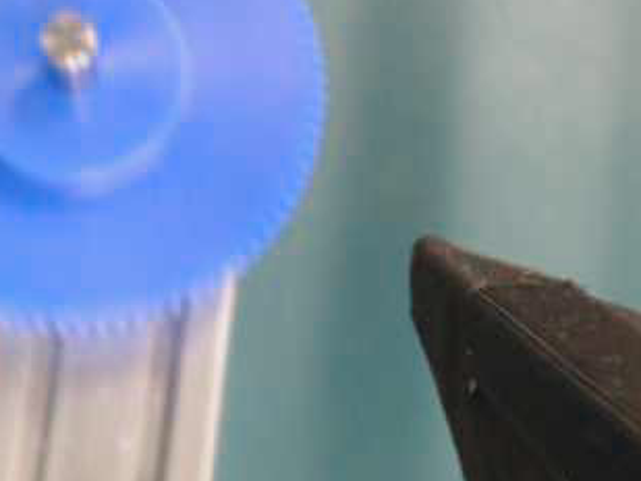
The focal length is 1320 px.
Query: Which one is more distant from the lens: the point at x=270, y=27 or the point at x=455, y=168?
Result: The point at x=455, y=168.
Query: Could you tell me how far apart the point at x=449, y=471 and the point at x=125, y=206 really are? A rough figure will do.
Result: 4 inches.
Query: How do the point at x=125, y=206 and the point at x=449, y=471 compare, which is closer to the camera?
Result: The point at x=125, y=206.
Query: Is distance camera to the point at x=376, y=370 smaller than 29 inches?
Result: Yes.
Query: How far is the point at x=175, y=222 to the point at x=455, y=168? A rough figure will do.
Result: 4 inches.
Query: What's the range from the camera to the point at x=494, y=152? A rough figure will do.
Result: 15 inches.
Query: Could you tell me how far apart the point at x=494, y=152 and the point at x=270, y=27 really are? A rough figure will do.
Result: 4 inches.
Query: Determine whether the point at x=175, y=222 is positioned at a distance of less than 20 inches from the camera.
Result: Yes.
